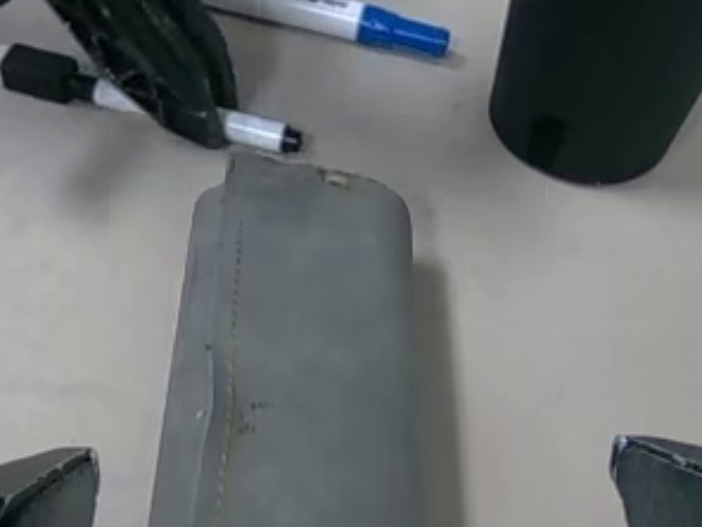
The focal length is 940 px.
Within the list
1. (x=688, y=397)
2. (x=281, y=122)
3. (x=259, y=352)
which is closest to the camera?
(x=259, y=352)

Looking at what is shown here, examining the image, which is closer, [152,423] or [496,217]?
[152,423]

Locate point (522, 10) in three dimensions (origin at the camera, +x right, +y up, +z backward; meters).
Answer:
(0.047, 0.069, -0.275)

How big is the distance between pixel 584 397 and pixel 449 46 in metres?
0.146

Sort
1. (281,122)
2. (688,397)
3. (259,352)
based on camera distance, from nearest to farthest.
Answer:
(259,352) → (688,397) → (281,122)

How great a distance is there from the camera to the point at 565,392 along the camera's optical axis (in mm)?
241

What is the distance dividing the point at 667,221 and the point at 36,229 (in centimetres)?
18.3

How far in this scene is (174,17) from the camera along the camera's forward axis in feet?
0.926

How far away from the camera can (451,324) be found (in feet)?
0.828

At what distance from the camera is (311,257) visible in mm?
225

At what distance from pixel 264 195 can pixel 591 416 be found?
3.86 inches

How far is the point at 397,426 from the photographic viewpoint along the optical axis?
0.200 m

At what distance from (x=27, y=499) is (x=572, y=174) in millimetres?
237

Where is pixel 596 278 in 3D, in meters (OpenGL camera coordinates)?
(0.067, -0.005, -0.267)

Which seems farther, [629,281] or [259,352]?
[629,281]

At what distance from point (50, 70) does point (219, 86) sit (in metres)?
0.056

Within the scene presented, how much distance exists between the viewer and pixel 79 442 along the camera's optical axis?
0.718 ft

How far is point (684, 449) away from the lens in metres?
0.096

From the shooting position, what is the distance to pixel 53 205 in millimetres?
272

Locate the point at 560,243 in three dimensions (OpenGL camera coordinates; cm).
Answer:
(5.9, 0.5, -27.6)

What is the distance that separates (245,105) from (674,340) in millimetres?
149

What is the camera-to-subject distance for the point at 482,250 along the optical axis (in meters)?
0.271

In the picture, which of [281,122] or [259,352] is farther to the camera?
[281,122]
